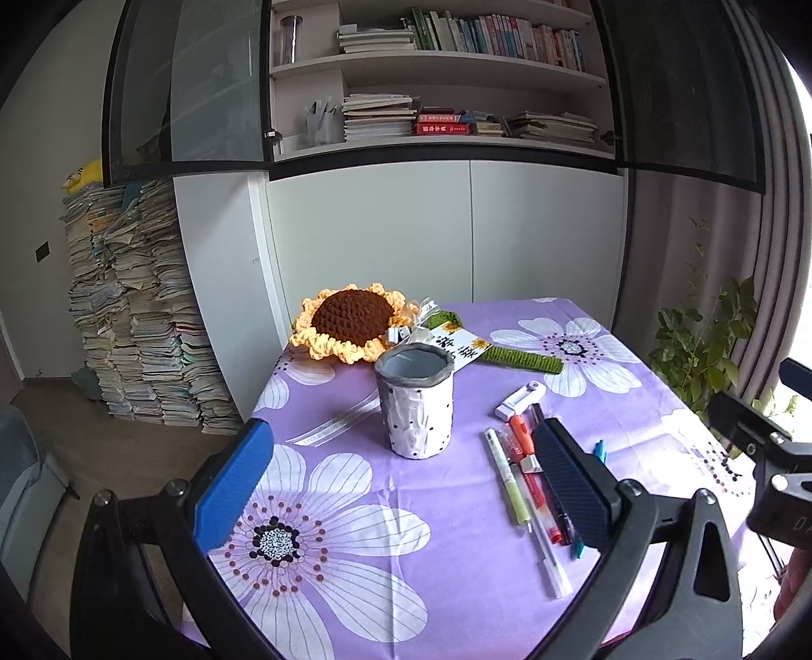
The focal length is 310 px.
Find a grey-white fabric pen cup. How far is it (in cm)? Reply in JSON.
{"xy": [412, 420], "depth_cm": 27.2}
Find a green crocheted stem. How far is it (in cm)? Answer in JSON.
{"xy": [497, 354], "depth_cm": 42.4}
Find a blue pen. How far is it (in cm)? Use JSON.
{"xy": [576, 551], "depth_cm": 17.8}
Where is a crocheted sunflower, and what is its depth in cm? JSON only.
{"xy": [345, 324], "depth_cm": 44.9}
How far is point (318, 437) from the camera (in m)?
0.328
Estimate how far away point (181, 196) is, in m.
0.589
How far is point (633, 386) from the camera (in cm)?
35.2
